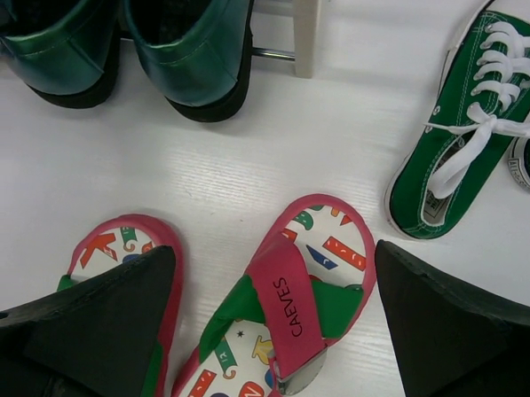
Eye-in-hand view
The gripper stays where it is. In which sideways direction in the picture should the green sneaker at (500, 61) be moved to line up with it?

left

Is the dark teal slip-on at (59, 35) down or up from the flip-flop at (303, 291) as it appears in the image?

up

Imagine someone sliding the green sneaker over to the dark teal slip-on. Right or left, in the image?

left

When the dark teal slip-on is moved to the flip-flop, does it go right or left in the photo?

right

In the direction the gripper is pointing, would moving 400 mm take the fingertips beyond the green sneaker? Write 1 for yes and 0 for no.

1

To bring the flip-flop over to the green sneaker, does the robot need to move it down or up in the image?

up

